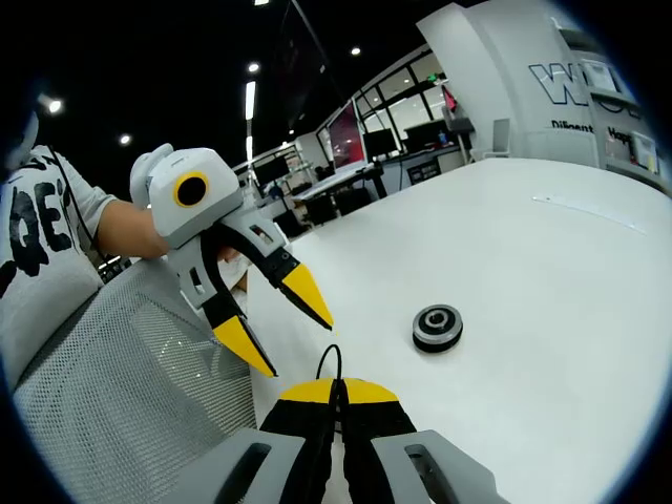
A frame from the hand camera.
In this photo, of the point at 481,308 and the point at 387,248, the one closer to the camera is the point at 481,308.
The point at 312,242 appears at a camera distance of five hundred fifty-one millimetres.
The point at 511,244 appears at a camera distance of two hundred thirty-four millimetres.
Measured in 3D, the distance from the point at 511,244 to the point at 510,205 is one hundred sixty-seven millimetres.
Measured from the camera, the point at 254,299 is three hundred eighty millimetres away.
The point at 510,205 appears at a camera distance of three hundred twenty-eight millimetres.
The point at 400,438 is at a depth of fifty millimetres.
